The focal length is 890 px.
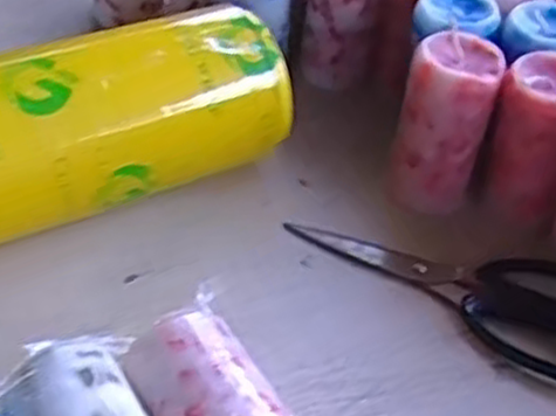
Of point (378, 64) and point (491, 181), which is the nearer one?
point (491, 181)

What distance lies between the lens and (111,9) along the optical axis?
635 mm

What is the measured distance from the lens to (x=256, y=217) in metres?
0.514

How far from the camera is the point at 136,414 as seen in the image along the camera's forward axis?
35.9 centimetres

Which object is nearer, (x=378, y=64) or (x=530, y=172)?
(x=530, y=172)

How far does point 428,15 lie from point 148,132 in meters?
0.180

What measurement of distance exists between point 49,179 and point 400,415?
0.208m

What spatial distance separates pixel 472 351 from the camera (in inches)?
17.58

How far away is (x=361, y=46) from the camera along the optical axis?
1.913 feet

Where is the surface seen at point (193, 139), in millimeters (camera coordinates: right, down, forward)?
(-46, -37, 487)

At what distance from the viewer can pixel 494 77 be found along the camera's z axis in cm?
47.7

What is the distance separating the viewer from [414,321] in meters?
0.459

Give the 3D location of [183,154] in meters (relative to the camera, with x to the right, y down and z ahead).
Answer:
(-0.051, -0.029, 0.489)

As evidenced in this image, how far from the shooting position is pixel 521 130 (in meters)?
0.479

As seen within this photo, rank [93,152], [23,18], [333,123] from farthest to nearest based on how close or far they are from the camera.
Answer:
[23,18]
[333,123]
[93,152]

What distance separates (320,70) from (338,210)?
0.122 m

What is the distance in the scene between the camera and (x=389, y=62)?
0.586 meters

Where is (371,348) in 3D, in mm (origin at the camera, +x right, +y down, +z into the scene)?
(47, 71, 447)

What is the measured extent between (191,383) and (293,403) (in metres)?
0.075

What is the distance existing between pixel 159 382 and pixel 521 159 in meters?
0.237

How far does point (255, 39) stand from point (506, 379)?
0.745 ft

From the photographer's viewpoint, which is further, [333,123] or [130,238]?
[333,123]

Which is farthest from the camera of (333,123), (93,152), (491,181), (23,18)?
(23,18)
